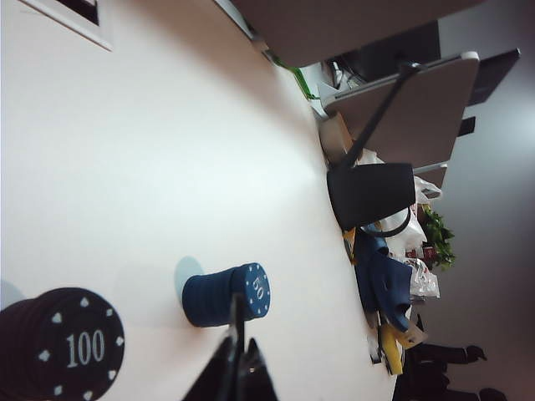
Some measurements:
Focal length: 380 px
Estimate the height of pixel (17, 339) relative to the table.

Roughly 4.2 centimetres.

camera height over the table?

Roughly 17.4 centimetres.

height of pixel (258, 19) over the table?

Roughly 3.4 centimetres.

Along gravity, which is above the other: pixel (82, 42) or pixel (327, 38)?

Pixel (327, 38).

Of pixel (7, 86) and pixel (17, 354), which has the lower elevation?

Pixel (7, 86).

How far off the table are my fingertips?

Roughly 12.4 centimetres.

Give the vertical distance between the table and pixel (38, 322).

Roughly 5.1 centimetres.

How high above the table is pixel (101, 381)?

Roughly 5.4 centimetres.

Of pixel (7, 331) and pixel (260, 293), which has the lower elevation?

Pixel (7, 331).

